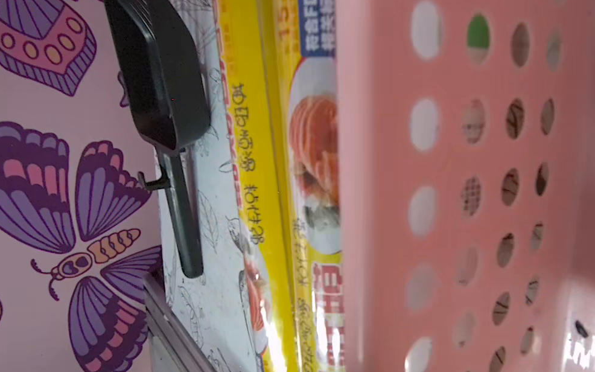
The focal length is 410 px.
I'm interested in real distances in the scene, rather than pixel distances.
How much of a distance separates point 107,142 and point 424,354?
0.483 metres

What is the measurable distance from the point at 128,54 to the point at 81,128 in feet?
0.512

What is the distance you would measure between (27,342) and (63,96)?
25.6 centimetres

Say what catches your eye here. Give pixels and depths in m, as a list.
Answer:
- black scoop [157, 57]: 0.305 m

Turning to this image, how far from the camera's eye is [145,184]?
0.345 metres

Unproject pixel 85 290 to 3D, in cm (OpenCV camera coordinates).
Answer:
(-23.7, 11.6, 52.8)

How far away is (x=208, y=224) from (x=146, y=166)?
0.696ft

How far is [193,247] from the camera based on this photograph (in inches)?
14.38

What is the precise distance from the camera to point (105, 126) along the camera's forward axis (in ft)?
1.615

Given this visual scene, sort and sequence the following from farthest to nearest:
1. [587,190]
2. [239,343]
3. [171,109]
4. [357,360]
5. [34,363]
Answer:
[34,363], [239,343], [171,109], [587,190], [357,360]

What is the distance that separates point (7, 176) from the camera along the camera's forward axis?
462 millimetres

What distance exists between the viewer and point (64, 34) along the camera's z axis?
1.488 ft

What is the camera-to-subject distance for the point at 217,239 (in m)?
0.336

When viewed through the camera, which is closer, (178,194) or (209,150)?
(209,150)

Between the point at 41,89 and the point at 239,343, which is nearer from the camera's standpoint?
the point at 239,343

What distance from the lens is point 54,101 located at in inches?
18.28

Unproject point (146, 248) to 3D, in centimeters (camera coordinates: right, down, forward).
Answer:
(-18.0, 7.5, 55.4)

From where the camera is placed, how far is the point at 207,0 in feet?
0.959
